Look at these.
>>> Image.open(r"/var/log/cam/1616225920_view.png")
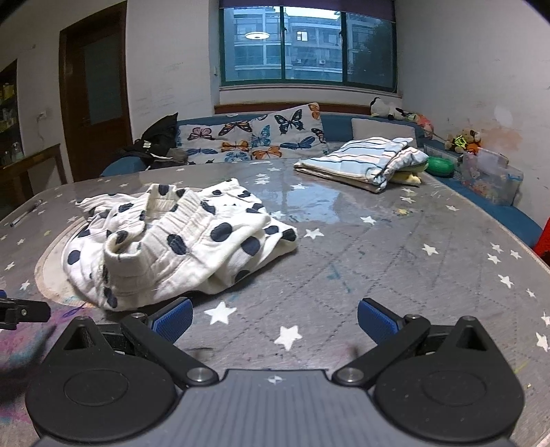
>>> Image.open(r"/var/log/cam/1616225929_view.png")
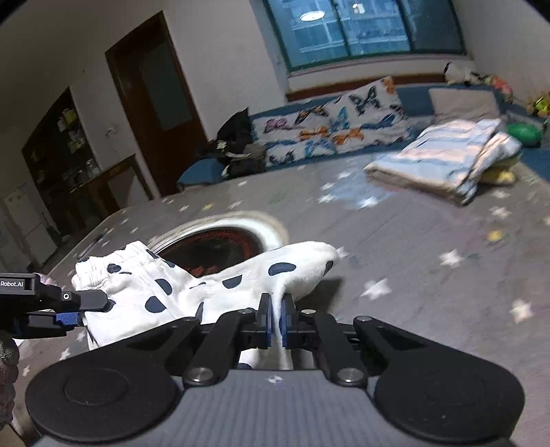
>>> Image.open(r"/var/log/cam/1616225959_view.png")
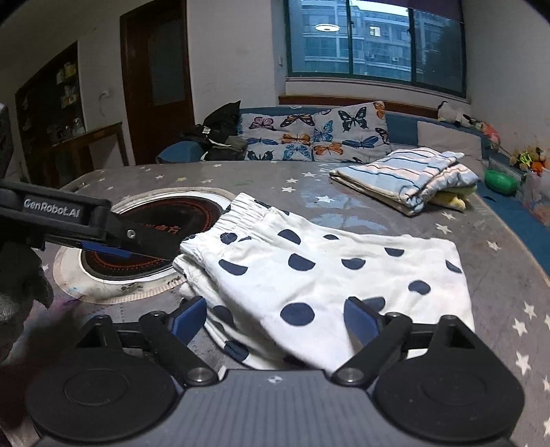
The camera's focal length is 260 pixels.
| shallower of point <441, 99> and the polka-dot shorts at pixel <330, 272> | The polka-dot shorts at pixel <330, 272>. |
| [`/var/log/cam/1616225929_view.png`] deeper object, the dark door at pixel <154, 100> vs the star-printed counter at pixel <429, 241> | The dark door. |
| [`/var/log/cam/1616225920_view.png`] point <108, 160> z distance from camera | 213 cm. |
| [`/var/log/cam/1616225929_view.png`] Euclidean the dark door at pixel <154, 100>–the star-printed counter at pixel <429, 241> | 295 cm. |
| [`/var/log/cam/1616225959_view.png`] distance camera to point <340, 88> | 217 cm. |
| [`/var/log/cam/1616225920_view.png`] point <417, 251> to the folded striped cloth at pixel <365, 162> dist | 24 cm. |
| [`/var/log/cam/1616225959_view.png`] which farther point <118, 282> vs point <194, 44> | Point <194, 44>. |
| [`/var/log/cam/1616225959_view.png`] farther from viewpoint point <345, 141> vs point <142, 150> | Point <142, 150>. |
